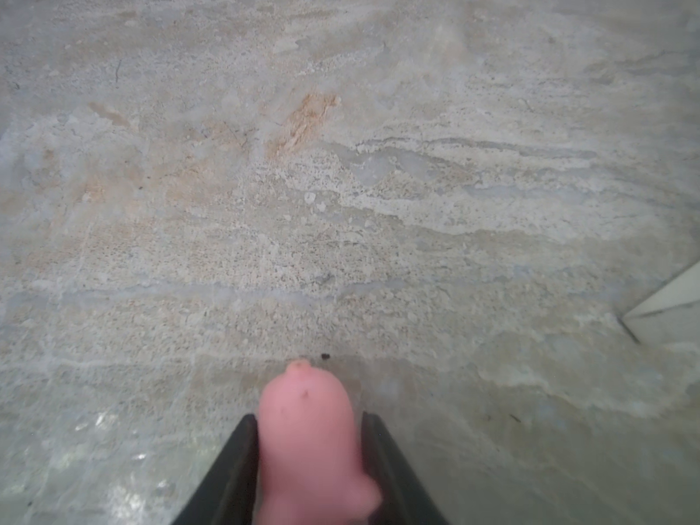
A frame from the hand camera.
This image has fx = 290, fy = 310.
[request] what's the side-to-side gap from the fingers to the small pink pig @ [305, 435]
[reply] Left: 0.003 meters
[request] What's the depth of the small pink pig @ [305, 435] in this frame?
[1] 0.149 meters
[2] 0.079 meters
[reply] 2
